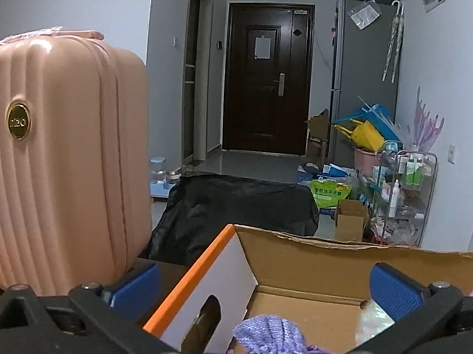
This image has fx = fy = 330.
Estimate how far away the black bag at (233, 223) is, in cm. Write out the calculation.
Physical span ≈ 49.0 cm
Edge pixels: (161, 214), (314, 234)
Span in the image = sqrt((314 - 161)^2 + (234 - 214)^2) = 154 px
Depth = focal length * physical span / span in the image = 330 * 49.0 / 154 = 105.0 cm
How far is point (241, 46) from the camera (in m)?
4.198
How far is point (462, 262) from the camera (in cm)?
26.6
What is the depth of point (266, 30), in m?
4.099
